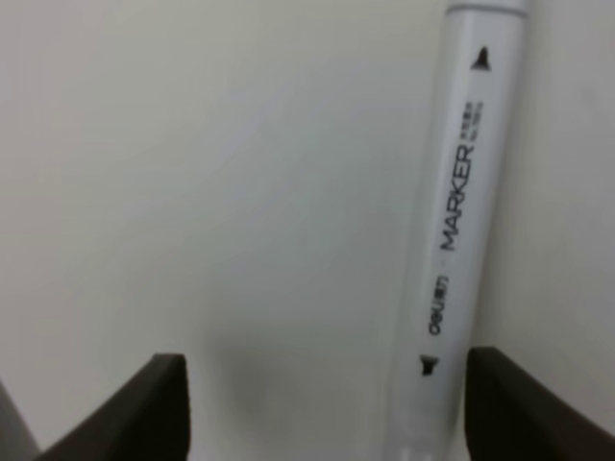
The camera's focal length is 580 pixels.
Q: What is the distance between the camera and pixel (x=208, y=442)?
A: I'd say 6.0 inches.
Q: What is the distance between the camera and pixel (x=317, y=38)?
A: I'd say 5.3 inches.
Q: What is the distance between the camera and pixel (x=455, y=17)?
A: I'd say 4.9 inches.
Q: What is the distance between the camera and pixel (x=213, y=248)?
A: I'd say 5.6 inches.
Q: What is the distance between the camera and pixel (x=514, y=119)?
A: I'd say 5.3 inches.
